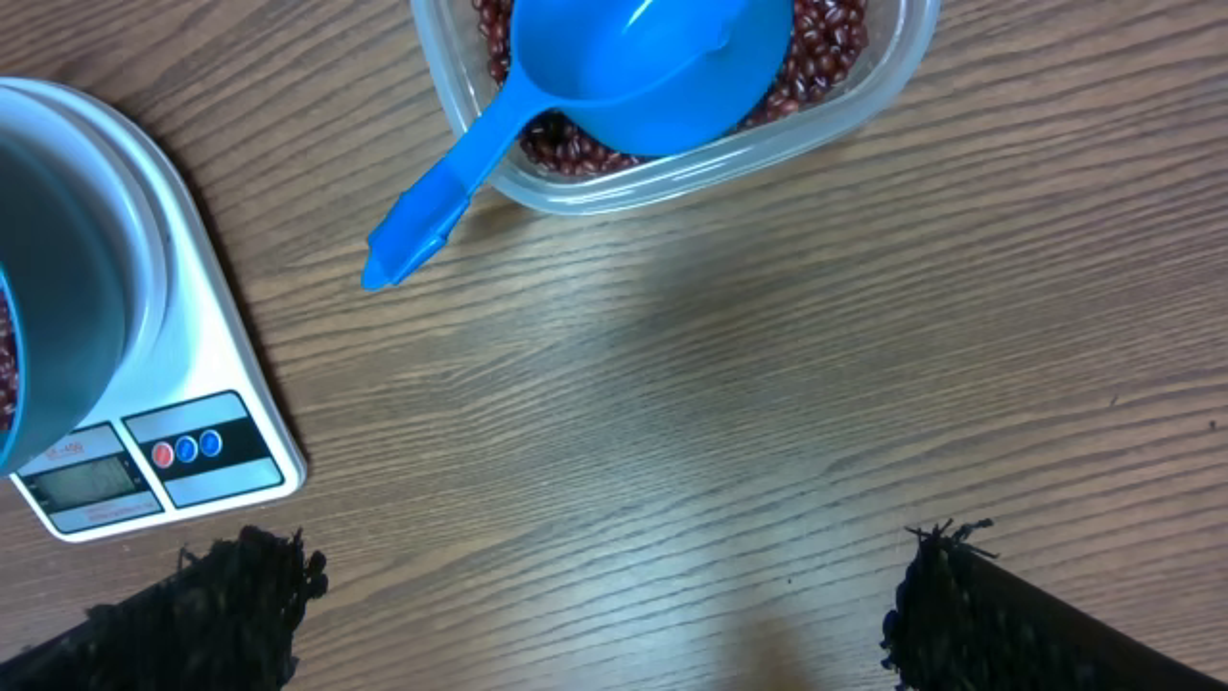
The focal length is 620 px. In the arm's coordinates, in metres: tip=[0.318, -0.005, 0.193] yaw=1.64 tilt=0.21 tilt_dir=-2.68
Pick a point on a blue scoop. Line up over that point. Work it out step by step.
Blue scoop: at (666, 77)
Going straight down, the gripper lands at: (644, 317)
Error right in the image ~ 0.007 m
Error up in the image ~ 0.087 m
Image right, in the arm's axes = (cos(yaw), sin(yaw)) = (cos(1.64), sin(1.64)) = (-0.069, 0.998)
Image up, in the arm's axes = (-sin(yaw), cos(yaw)) = (-0.998, -0.069)
Move = error right * image right + error up * image up = 0.007 * (-0.069, 0.998) + 0.087 * (-0.998, -0.069) = (-0.087, 0.001) m
Target = tip + move = (0.318, -0.005) + (-0.087, 0.001) = (0.231, -0.004) m
Distance to move = sqrt((-0.087)**2 + 0.001**2) = 0.087 m
Lined up before moving (within 0.02 m)? 0.087 >= 0.02, so no
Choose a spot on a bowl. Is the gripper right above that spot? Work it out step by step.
Bowl: at (897, 35)
Going straight down, the gripper lands at: (644, 317)
Error right in the image ~ 0.077 m
Error up in the image ~ 0.104 m
Image right, in the arm's axes = (cos(yaw), sin(yaw)) = (cos(1.64), sin(1.64)) = (-0.069, 0.998)
Image up, in the arm's axes = (-sin(yaw), cos(yaw)) = (-0.998, -0.069)
Move = error right * image right + error up * image up = 0.077 * (-0.069, 0.998) + 0.104 * (-0.998, -0.069) = (-0.109, 0.070) m
Target = tip + move = (0.318, -0.005) + (-0.109, 0.070) = (0.209, 0.065) m
Distance to move = sqrt((-0.109)**2 + 0.070**2) = 0.130 m
Lined up (within 0.02 m)? 0.130 >= 0.02, so no
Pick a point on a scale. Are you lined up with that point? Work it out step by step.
Scale: at (181, 452)
Going straight down, the gripper lands at: (644, 317)
Error right in the image ~ -0.232 m
Error up in the image ~ -0.072 m
Image right, in the arm's axes = (cos(yaw), sin(yaw)) = (cos(1.64), sin(1.64)) = (-0.069, 0.998)
Image up, in the arm's axes = (-sin(yaw), cos(yaw)) = (-0.998, -0.069)
Move = error right * image right + error up * image up = -0.232 * (-0.069, 0.998) + (-0.072) * (-0.998, -0.069) = (0.088, -0.227) m
Target = tip + move = (0.318, -0.005) + (0.088, -0.227) = (0.406, -0.232) m
Distance to move = sqrt(0.088**2 + (-0.227)**2) = 0.243 m
Lined up (within 0.02 m)? 0.243 >= 0.02, so no
